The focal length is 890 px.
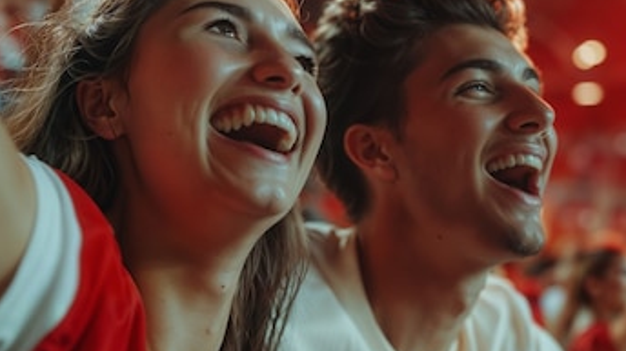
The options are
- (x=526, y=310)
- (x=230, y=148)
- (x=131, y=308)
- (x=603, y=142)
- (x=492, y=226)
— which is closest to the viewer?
(x=131, y=308)

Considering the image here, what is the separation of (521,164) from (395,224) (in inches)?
12.1

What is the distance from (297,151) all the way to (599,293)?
9.35ft

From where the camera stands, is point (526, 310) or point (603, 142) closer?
point (526, 310)

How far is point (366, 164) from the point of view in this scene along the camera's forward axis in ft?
6.59

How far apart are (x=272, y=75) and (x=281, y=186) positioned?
0.16m

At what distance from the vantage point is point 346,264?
190 cm

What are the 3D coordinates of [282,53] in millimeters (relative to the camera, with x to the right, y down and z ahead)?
(-42, -175, 1293)

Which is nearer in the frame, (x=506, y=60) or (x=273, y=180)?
(x=273, y=180)

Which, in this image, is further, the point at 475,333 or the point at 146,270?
the point at 475,333

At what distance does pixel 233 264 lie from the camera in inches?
50.9

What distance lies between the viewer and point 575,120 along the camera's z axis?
6221 millimetres

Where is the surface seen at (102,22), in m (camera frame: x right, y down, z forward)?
(-0.32, -0.23, 1.39)

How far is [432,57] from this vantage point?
1933 millimetres

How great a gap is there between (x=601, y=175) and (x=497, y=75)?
64.2 feet

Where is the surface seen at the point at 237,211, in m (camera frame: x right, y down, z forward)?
(-0.10, 0.05, 1.19)

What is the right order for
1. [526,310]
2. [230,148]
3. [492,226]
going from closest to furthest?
1. [230,148]
2. [492,226]
3. [526,310]

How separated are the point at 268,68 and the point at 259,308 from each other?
456 millimetres

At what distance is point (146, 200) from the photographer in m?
1.28

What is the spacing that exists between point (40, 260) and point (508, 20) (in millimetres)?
1476

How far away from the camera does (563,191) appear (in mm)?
22217

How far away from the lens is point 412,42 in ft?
6.51

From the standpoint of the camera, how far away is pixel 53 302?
87 centimetres
